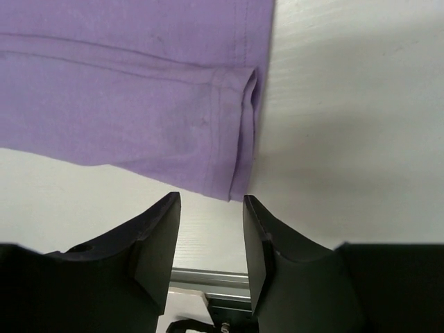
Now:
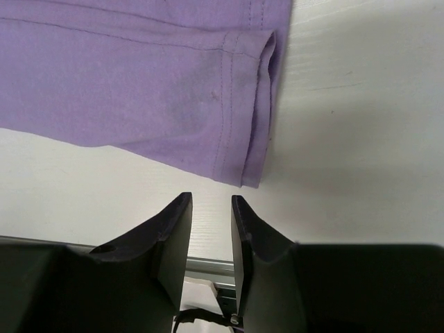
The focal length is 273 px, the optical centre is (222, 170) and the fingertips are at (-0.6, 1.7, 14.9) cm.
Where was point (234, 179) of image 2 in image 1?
[222, 194]
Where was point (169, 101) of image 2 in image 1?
[164, 126]
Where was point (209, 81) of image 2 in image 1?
[200, 109]
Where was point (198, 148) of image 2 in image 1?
[190, 167]
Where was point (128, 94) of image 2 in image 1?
[127, 119]
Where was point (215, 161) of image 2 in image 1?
[205, 179]
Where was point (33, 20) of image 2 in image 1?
[41, 54]
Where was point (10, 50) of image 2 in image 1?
[17, 79]
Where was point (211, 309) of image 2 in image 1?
[202, 319]
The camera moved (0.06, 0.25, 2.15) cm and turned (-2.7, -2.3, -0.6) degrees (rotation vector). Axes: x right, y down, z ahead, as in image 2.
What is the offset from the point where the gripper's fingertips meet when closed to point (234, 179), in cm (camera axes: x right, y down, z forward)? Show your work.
In image 1: (222, 194)
Lens distortion: small
Without the rotation = (222, 194) rotated by (2.7, 2.3, 0.6) degrees = (233, 181)
Shift in y = 181 - 179 = 2 px, too small to triangulate
Depth by eye ≈ 19.6 cm
Right of the camera = (x - centre x) × depth / focal length = (234 - 222) × 19.6 / 273 = 0.9 cm
Down from the camera = (y - centre y) × depth / focal length = (179 - 170) × 19.6 / 273 = 0.6 cm
From the fingertips = (right, down, depth) - fingertips = (0.9, 0.6, 19.6) - (-0.6, 1.7, 14.9) = (1.5, -1.1, 4.7) cm
If I closed now, would that point be between the fingertips? no
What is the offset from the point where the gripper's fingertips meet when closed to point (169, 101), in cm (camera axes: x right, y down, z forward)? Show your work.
In image 1: (164, 126)
Lens distortion: small, but the parallax is too slight for a reliable depth
Depth by eye ≈ 17.8 cm
Right of the camera = (x - centre x) × depth / focal length = (169 - 222) × 17.8 / 273 = -3.5 cm
Down from the camera = (y - centre y) × depth / focal length = (101 - 170) × 17.8 / 273 = -4.5 cm
From the fingertips = (right, down, depth) - fingertips = (-3.5, -4.5, 17.8) - (-0.6, 1.7, 14.9) = (-2.9, -6.2, 2.9) cm
If I closed now, would that point be between the fingertips? no
